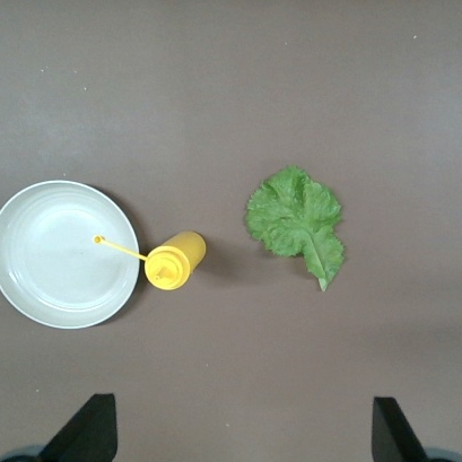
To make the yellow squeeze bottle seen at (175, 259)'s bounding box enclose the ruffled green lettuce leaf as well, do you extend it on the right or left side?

right

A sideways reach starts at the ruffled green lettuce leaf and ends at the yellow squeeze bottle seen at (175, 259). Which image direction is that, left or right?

left

